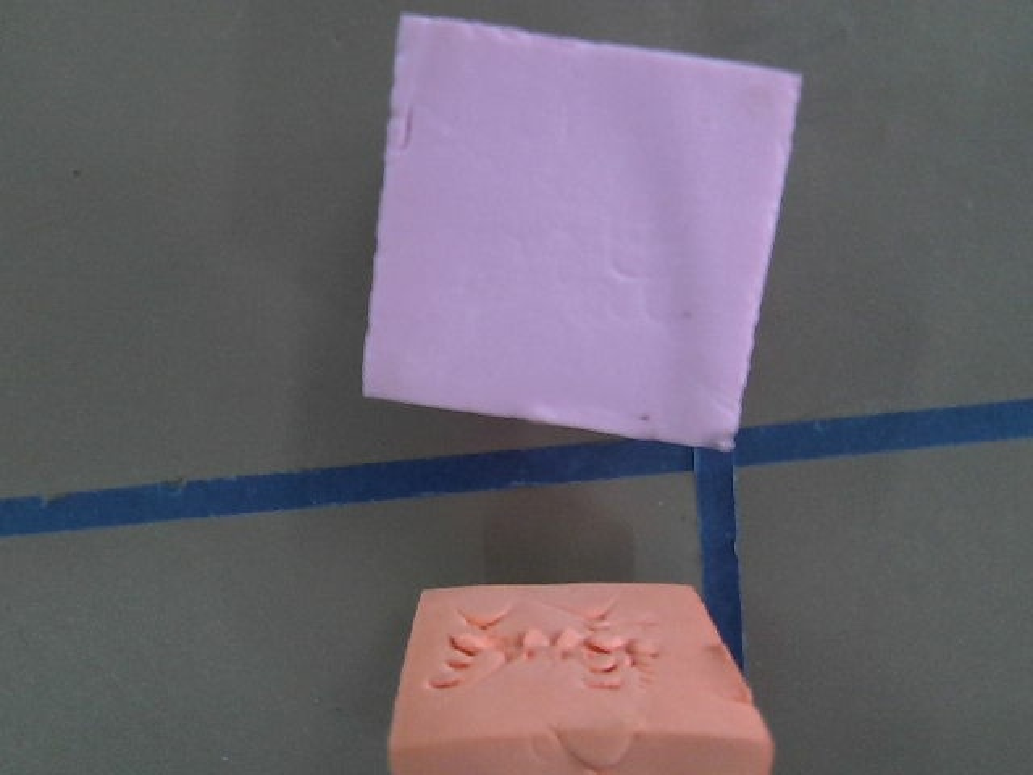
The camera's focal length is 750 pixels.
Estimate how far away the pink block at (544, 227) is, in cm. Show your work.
Actual span ~ 6.1 cm
Endpoints: (381, 203), (767, 262)
Span in the image = sqrt((767 - 381)**2 + (262 - 203)**2) = 390 px
Depth = focal length * actual span / span in the image = 750 * 6.1 / 390 = 11.7 cm
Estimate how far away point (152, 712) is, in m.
0.192
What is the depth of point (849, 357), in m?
0.180
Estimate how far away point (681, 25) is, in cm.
16.8
